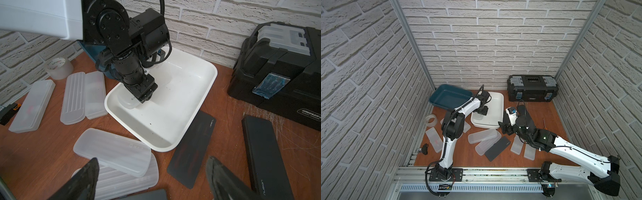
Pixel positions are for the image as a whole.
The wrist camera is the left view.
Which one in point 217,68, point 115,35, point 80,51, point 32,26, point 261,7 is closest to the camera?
point 32,26

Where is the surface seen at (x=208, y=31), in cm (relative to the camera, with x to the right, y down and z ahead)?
(20.1, -26.9, 50.3)

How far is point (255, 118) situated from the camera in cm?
37.6

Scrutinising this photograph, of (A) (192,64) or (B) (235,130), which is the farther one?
(A) (192,64)

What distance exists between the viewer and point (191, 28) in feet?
1.718

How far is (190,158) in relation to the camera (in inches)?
12.37

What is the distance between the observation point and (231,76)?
0.485 m

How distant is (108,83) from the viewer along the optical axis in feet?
1.564

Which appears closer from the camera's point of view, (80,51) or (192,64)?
(192,64)

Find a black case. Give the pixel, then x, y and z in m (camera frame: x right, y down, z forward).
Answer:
(191, 148), at (0.083, 0.122, 0.328)

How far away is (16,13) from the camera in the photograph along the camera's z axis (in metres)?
0.106

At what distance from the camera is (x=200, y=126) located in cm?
36.0

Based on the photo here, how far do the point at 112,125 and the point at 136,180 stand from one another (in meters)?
0.175

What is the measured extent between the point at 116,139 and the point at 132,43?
9.70 inches

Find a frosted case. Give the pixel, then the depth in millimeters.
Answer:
[127,102], 381 millimeters

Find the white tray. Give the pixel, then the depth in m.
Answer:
(173,121), 0.387 m

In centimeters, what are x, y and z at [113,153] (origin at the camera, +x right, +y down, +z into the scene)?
(-12.6, 13.4, 31.3)

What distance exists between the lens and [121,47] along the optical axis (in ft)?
0.625

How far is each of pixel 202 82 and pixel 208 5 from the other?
10.52 inches

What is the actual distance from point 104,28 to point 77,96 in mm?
356
